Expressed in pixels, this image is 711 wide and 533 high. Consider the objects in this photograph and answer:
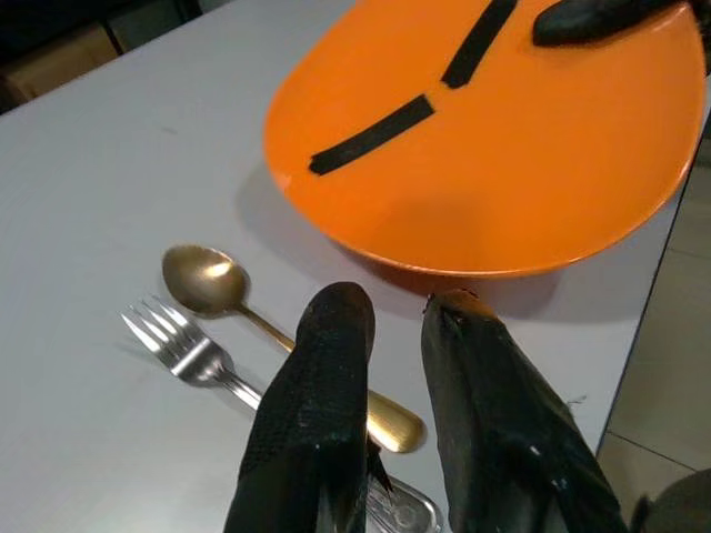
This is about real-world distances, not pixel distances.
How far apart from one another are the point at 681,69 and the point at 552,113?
5.3 centimetres

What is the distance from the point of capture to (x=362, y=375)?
0.225 ft

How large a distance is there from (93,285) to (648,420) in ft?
3.08

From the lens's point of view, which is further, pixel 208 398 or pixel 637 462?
pixel 637 462

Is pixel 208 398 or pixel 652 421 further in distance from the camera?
pixel 652 421

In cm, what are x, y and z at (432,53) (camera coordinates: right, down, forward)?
(4.4, -13.1, 28.1)

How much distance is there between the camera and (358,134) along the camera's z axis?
0.28 m

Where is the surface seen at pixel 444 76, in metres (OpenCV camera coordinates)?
(0.050, -0.113, 0.270)

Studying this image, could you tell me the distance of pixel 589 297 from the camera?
9.08 inches

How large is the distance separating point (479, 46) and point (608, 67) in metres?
0.07

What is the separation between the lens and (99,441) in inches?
8.45

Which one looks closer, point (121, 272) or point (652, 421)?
point (121, 272)

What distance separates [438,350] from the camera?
0.279 feet

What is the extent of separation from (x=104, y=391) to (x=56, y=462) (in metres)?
0.04

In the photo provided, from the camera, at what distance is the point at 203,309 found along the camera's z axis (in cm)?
25.9

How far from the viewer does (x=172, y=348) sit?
0.24 meters

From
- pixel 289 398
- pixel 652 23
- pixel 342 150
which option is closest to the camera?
pixel 289 398

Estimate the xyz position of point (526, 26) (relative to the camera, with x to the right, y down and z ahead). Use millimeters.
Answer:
(93, -135, 255)

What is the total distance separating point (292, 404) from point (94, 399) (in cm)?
21.6

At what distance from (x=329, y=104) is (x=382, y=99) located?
0.04 metres

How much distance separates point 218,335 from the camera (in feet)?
0.82

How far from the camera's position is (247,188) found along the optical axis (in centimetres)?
33.7

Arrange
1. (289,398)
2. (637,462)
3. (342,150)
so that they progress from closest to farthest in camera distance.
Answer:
(289,398) < (342,150) < (637,462)
